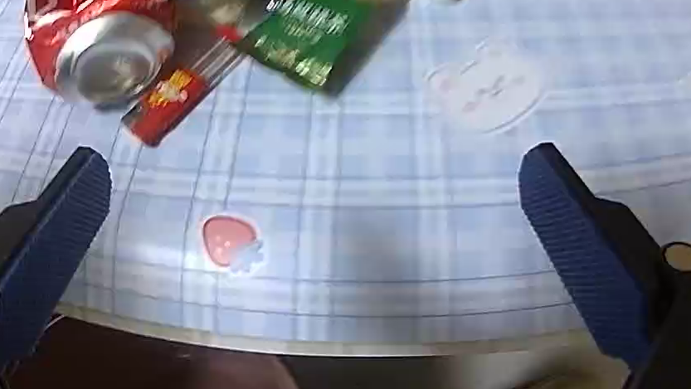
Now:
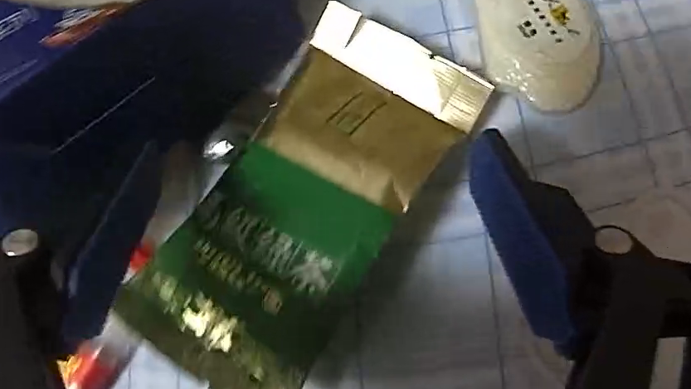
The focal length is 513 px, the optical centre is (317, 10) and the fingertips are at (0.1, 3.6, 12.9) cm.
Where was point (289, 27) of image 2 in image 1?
out of view
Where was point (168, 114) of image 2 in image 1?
out of view
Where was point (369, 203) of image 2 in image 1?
[360, 1]
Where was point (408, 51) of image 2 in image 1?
out of view
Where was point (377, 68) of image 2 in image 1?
out of view
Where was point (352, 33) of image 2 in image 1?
out of view
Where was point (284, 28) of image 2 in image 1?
out of view
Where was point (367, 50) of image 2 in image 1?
out of view
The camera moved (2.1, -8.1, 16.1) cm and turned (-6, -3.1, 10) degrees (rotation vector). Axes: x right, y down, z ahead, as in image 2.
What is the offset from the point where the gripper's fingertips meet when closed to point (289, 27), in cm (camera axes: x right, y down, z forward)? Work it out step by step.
Same point in image 1: out of view, so can't triangulate
Estimated depth: about 16.6 cm
Right of the camera = (x - centre x) * depth / focal length = (289 - 317) * 16.6 / 513 = -0.9 cm
Down from the camera = (y - centre y) * depth / focal length = (27 - 10) * 16.6 / 513 = 0.6 cm
From the fingertips = (right, down, depth) - fingertips = (-0.9, 0.6, 16.6) - (0.1, 3.6, 12.9) = (-1.0, -3.0, 3.7) cm
Would the fingertips close on that exact spot? no
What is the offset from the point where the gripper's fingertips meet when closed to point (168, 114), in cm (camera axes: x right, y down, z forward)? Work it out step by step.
Same point in image 1: out of view, so can't triangulate
Estimated depth: about 13.5 cm
Right of the camera: about -4.1 cm
Down from the camera: about 2.9 cm
From the fingertips = (right, down, depth) - fingertips = (-4.1, 2.9, 13.5) - (0.1, 3.6, 12.9) = (-4.2, -0.7, 0.6) cm
Would the fingertips close on that exact spot? maybe
